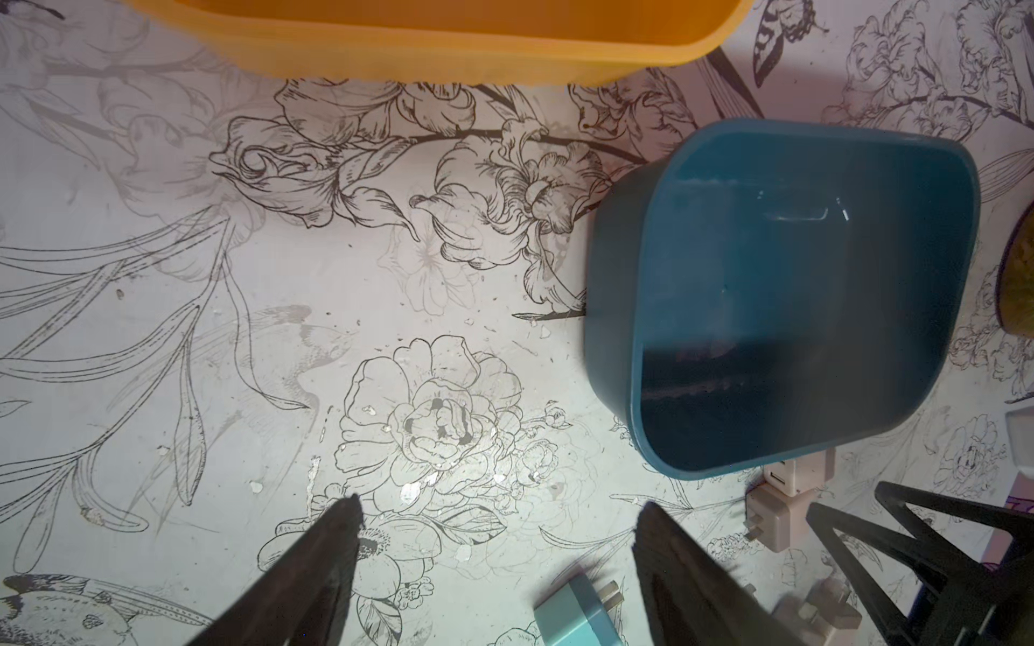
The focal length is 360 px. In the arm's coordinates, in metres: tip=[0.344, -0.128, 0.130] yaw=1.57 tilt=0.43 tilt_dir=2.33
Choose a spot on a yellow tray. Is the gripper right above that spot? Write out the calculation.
Yellow tray: at (447, 41)
Going straight down, the gripper lands at: (434, 376)
Gap right in the picture ~ -0.001 m
Gap up in the picture ~ 0.129 m
Picture right, in the arm's axes = (cos(yaw), sin(yaw)) = (cos(1.57), sin(1.57)) = (0.001, 1.000)
Picture up, in the arm's axes = (-sin(yaw), cos(yaw)) = (-1.000, 0.001)
Move = gap right * picture right + gap up * picture up = -0.001 * (0.001, 1.000) + 0.129 * (-1.000, 0.001) = (-0.129, -0.001) m
Target = tip + move = (0.344, -0.128) + (-0.129, -0.001) = (0.215, -0.129) m
Length of the move = sqrt((-0.129)**2 + (-0.001)**2) = 0.129 m
Lined up (within 0.02 m)? 0.129 >= 0.02, so no
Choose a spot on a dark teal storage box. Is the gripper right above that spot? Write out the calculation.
Dark teal storage box: at (781, 250)
Going straight down, the gripper lands at: (434, 376)
Gap right in the picture ~ 0.254 m
Gap up in the picture ~ 0.064 m
Picture right, in the arm's axes = (cos(yaw), sin(yaw)) = (cos(1.57), sin(1.57)) = (0.001, 1.000)
Picture up, in the arm's axes = (-sin(yaw), cos(yaw)) = (-1.000, 0.001)
Move = gap right * picture right + gap up * picture up = 0.254 * (0.001, 1.000) + 0.064 * (-1.000, 0.001) = (-0.064, 0.254) m
Target = tip + move = (0.344, -0.128) + (-0.064, 0.254) = (0.280, 0.126) m
Length of the move = sqrt((-0.064)**2 + 0.254**2) = 0.262 m
Lined up (within 0.02 m)? 0.262 >= 0.02, so no
